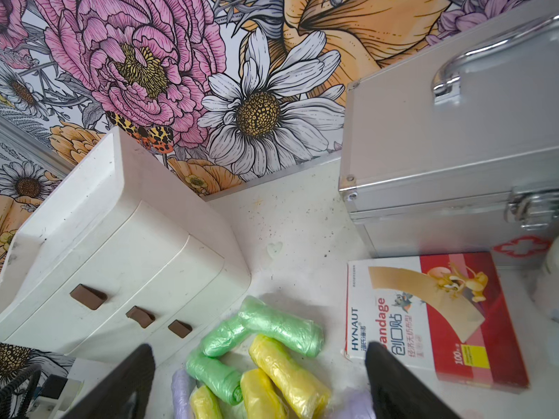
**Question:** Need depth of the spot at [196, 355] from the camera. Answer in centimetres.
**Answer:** 34.3 cm

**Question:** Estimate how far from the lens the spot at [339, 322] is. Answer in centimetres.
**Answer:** 30.6 cm

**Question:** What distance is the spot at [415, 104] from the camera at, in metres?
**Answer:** 0.226 m

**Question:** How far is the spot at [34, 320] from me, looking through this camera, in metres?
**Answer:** 0.270 m

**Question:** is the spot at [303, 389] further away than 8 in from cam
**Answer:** Yep

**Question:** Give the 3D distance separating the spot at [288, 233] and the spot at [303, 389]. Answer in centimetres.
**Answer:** 22.9 cm

